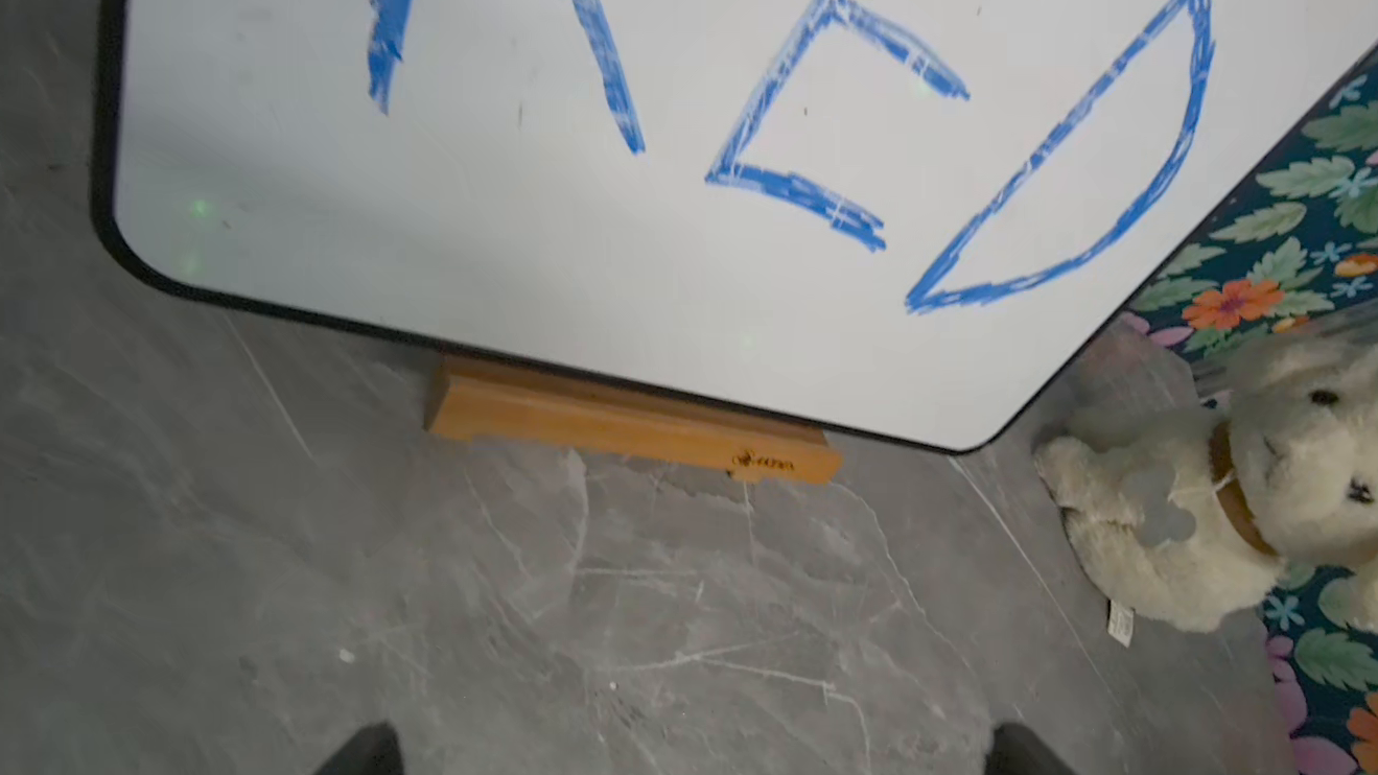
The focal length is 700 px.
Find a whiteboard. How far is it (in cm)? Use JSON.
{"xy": [715, 55], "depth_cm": 21.5}
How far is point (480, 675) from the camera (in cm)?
27.3
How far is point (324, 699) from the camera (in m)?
0.243
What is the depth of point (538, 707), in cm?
28.1
